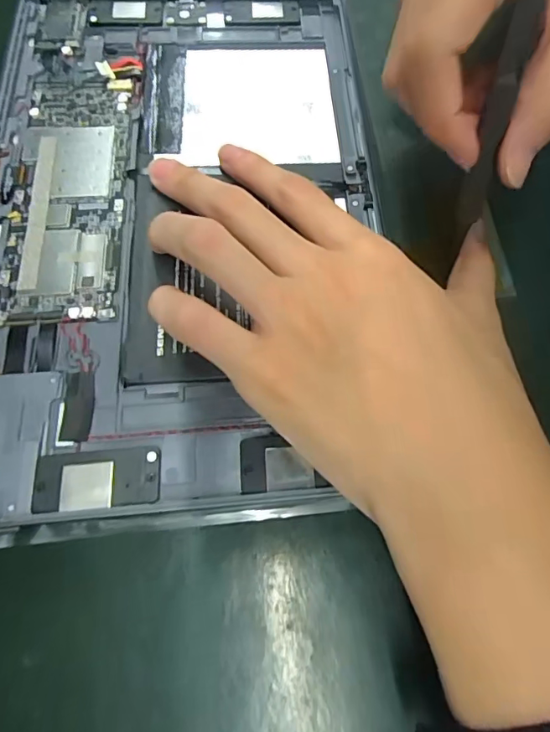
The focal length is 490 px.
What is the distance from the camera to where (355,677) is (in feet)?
0.577

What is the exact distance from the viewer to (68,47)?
0.751ft

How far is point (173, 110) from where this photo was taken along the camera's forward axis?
0.711ft

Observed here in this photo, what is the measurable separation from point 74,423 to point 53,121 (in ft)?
0.462

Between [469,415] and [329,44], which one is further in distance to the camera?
[329,44]

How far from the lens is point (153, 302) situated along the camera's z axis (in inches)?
6.41

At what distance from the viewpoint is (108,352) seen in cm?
18.8

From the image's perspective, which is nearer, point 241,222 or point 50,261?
point 241,222

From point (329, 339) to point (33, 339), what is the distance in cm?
11.3

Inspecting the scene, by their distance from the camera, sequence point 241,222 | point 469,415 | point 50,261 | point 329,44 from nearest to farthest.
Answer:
point 469,415 → point 241,222 → point 50,261 → point 329,44

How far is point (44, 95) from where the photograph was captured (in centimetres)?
22.3

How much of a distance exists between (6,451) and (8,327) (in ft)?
0.155

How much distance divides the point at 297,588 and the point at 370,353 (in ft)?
0.310

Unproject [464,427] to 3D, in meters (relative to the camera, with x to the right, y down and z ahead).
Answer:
(0.054, 0.016, 0.138)

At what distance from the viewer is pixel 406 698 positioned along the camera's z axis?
16.9 cm

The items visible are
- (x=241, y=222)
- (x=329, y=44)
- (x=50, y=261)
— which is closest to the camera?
(x=241, y=222)

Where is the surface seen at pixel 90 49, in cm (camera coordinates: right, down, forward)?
(-9.1, -15.8, 22.9)

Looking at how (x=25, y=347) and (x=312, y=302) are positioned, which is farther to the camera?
(x=25, y=347)

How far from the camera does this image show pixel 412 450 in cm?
13.8

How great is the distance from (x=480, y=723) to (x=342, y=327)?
10.5cm

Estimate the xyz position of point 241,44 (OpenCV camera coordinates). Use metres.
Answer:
(-0.017, -0.166, 0.232)

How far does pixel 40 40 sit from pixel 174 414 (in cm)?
20.4

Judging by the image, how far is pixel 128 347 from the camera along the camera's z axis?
18.6 cm
